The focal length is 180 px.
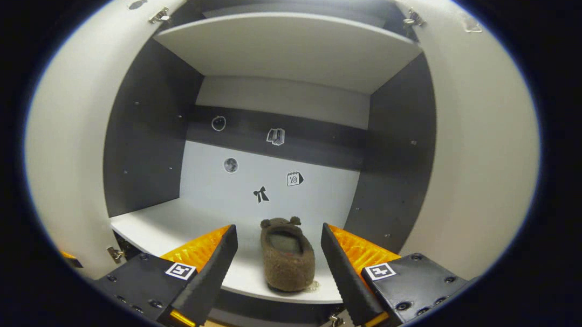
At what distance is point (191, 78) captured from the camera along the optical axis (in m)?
0.351

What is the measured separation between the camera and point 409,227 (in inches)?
6.37

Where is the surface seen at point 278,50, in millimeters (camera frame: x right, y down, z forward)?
(-20, -242, 260)

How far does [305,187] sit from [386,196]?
0.208 metres

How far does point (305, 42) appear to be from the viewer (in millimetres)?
222

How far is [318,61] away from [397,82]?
0.530ft

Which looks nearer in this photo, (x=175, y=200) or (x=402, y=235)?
(x=402, y=235)

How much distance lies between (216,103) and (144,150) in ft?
0.788

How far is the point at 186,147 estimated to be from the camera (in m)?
0.424

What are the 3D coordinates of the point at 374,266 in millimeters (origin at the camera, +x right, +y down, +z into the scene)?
(47, 64, 71)

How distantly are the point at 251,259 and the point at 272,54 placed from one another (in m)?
0.447

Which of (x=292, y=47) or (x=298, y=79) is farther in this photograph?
(x=298, y=79)

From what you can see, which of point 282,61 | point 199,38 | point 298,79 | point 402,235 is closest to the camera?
point 402,235

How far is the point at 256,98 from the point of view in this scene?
410mm

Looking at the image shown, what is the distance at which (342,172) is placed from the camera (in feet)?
1.363

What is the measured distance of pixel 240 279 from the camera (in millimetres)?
198

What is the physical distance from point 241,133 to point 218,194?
195 mm

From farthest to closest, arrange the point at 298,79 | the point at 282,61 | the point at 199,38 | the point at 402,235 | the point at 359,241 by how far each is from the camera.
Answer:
1. the point at 298,79
2. the point at 282,61
3. the point at 199,38
4. the point at 402,235
5. the point at 359,241

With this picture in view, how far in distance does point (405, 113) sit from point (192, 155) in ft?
1.669

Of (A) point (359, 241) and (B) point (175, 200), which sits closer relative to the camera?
(A) point (359, 241)

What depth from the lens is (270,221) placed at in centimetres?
29.6

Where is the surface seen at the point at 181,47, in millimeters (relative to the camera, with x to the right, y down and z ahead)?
(-228, -278, 226)

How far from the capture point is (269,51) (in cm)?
26.6
